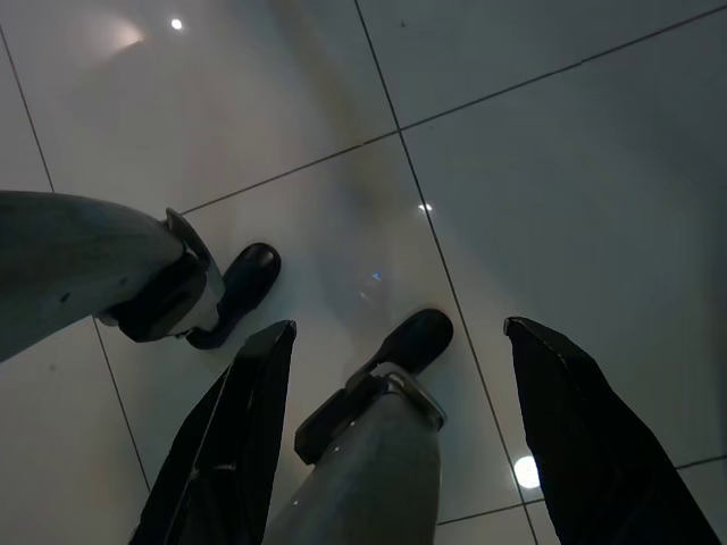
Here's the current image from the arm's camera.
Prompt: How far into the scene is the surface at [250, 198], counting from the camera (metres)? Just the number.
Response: 0.714

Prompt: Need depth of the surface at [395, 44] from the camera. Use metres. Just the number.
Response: 0.689

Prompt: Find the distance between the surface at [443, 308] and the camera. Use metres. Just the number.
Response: 0.664

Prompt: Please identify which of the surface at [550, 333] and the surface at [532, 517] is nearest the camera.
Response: surface at [550, 333]

